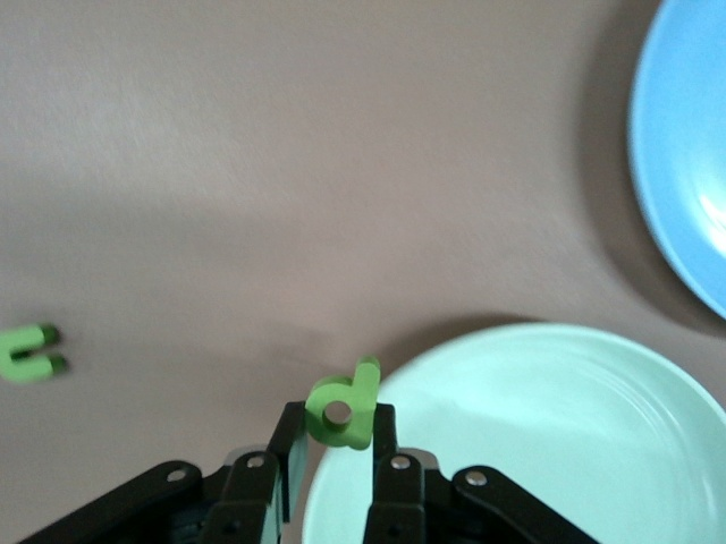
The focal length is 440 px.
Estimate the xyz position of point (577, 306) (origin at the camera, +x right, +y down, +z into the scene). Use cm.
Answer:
(9.9, 1.4, 20.5)

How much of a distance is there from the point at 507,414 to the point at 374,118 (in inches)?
5.86

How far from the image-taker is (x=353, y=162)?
0.647ft

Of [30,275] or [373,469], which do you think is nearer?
[373,469]

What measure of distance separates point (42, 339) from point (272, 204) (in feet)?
0.390

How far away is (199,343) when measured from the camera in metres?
0.203

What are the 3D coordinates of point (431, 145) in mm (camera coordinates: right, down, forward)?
(29, -59, 197)

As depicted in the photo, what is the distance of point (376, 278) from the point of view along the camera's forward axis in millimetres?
202

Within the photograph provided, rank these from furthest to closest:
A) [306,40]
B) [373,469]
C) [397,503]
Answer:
[306,40] > [373,469] > [397,503]

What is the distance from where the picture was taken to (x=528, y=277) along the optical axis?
0.203 metres

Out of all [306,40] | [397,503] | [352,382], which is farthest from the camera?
[306,40]

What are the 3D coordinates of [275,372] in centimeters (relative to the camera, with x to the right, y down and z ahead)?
(-4.3, 4.4, 20.5)

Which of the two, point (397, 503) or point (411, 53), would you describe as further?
point (411, 53)

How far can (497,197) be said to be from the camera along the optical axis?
0.200 metres

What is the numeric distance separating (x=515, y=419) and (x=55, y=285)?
0.222m

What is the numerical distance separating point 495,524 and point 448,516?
1.4cm

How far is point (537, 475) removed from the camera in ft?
0.682

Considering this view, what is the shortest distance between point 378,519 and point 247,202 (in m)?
0.147

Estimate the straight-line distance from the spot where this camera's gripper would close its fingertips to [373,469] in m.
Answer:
0.036

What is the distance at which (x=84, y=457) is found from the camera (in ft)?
0.679

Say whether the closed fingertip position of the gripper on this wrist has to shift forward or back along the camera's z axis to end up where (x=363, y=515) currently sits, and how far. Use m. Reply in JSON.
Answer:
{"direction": "forward", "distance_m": 0.040}

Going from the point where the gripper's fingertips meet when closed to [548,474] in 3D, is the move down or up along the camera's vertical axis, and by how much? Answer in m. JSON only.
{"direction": "down", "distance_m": 0.032}

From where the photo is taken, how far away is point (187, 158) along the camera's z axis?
19.6 cm

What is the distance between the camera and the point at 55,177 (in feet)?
0.640

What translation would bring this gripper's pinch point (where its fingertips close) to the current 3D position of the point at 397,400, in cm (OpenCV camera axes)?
(2.4, -0.9, 2.6)

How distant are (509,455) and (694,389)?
82 millimetres

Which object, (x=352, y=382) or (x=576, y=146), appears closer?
(x=352, y=382)
